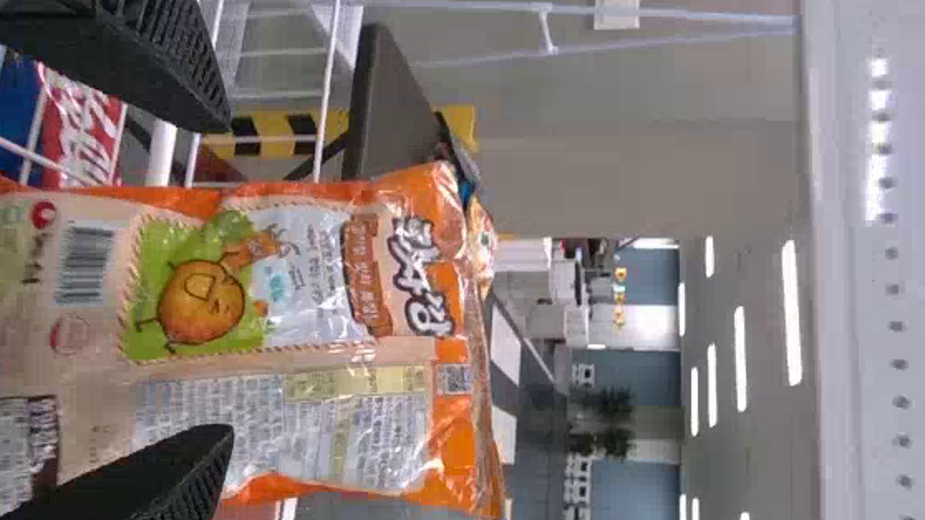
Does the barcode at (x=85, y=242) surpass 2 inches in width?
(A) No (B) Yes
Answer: (A)
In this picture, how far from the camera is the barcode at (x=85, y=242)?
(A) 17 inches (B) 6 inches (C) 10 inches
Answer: (C)
